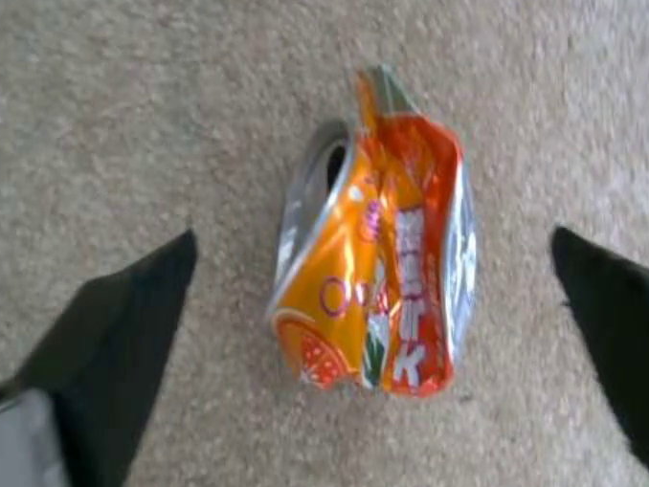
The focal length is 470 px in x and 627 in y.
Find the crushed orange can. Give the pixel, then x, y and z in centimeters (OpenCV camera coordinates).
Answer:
[377,243], at (1.6, 0.0, 14.1)

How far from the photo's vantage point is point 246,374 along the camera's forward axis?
16.9cm

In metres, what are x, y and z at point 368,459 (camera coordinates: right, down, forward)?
(0.018, 0.066, 0.187)

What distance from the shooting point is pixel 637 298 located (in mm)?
91

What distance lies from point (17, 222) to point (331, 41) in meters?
0.121

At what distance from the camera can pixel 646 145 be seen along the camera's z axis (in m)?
0.271

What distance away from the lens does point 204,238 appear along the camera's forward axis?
0.542 feet

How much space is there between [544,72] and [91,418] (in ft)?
0.789

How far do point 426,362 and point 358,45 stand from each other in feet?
0.338

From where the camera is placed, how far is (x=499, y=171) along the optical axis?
22.3 centimetres

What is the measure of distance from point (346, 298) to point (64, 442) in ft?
0.248

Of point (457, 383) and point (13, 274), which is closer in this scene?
point (13, 274)

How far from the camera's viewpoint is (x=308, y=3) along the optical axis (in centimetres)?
18.6

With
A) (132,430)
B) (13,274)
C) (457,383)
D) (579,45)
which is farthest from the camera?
(579,45)

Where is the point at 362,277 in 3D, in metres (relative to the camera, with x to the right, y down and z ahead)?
(0.011, 0.007, 0.135)

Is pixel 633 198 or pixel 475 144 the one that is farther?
pixel 633 198

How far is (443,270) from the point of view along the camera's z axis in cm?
14.6

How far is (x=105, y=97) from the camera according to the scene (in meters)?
0.155
